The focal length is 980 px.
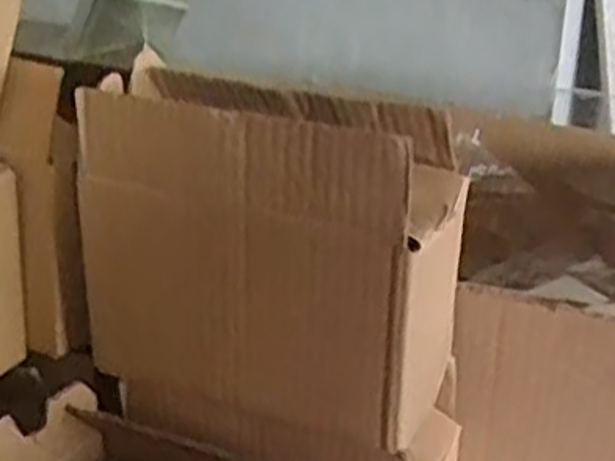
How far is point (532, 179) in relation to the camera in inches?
34.28

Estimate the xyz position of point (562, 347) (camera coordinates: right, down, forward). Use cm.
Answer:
(14.1, 6.4, 53.8)

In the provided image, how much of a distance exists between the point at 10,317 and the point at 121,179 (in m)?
0.12

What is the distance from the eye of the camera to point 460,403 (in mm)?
571

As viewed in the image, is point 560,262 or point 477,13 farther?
point 477,13

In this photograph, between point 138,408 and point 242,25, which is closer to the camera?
point 138,408

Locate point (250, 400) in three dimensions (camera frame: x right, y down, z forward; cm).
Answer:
(-2.9, 8.7, 50.1)

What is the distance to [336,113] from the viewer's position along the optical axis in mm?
487

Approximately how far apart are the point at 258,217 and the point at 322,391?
95 millimetres

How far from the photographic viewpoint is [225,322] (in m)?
0.49

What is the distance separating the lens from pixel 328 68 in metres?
1.21

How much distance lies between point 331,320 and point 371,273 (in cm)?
3.5

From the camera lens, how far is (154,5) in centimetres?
79.3

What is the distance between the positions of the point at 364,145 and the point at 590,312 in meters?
0.19

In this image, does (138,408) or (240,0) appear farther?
(240,0)

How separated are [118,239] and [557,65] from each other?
0.68 metres

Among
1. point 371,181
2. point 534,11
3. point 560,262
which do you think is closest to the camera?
point 371,181

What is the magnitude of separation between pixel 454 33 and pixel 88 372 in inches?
26.08

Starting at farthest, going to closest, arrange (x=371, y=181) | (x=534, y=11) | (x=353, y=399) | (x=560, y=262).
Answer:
(x=534, y=11), (x=560, y=262), (x=353, y=399), (x=371, y=181)

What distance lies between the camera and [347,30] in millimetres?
1145

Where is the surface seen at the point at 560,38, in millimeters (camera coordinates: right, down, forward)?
(268, -203, 1027)

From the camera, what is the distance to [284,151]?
43.0cm

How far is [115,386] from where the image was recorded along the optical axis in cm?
54.7
